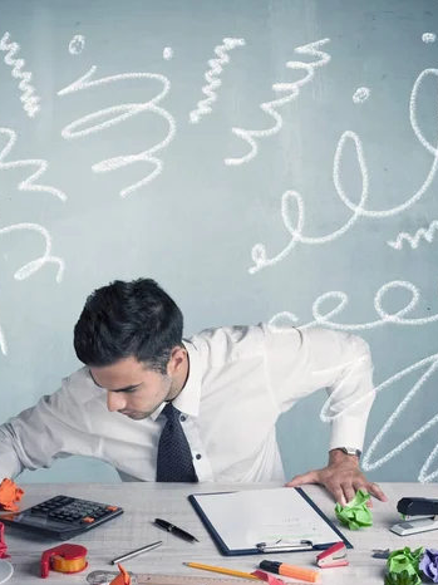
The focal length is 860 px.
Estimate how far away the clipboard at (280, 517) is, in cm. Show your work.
Opposite edges: (188, 496), (352, 547)
Physical size across the view ≈ 32.9 cm
Size in pixels = √((352 - 188)² + (547 - 496)²) = 172 px
Distance = focal length × physical size / size in pixels = 860 × 32.9 / 172 = 164.5 cm
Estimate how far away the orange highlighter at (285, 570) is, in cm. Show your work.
Opposite edges: (258, 564), (319, 577)
Physical size across the view ≈ 10.1 cm
Size in pixels = √((319 - 258)² + (577 - 564)²) = 62 px
Distance = focal length × physical size / size in pixels = 860 × 10.1 / 62 = 140.1 cm
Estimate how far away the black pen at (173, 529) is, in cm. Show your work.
Opposite edges: (153, 520), (198, 541)
Physical size across the view ≈ 9.3 cm
Size in pixels = √((198 - 153)² + (541 - 520)²) = 50 px
Distance = focal length × physical size / size in pixels = 860 × 9.3 / 50 = 160.0 cm
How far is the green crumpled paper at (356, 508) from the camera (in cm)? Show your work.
Opposite edges: (359, 490), (359, 530)
Physical size across the view ≈ 7.5 cm
Size in pixels = 530 - 490 = 40 px
Distance = focal length × physical size / size in pixels = 860 × 7.5 / 40 = 161.2 cm
